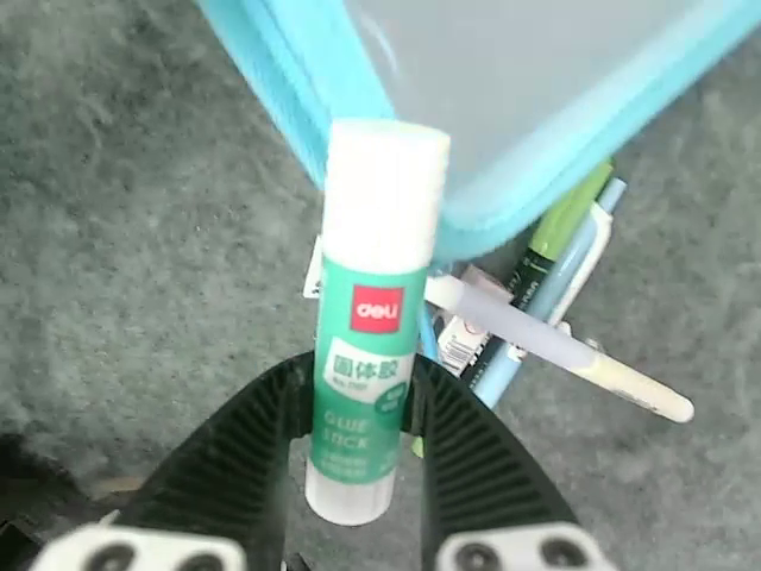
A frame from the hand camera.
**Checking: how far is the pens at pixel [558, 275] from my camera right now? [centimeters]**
20.0 cm, roughly.

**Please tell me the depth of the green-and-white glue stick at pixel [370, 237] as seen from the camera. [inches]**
The camera is 3.9 in from the green-and-white glue stick at pixel [370, 237].

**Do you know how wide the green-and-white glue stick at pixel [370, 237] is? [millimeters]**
Around 21 mm, I'd say.

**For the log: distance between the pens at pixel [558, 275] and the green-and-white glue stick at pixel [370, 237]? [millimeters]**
Just about 122 mm.

